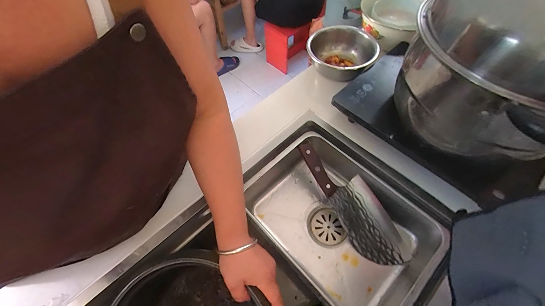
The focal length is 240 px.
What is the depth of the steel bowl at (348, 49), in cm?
59.1
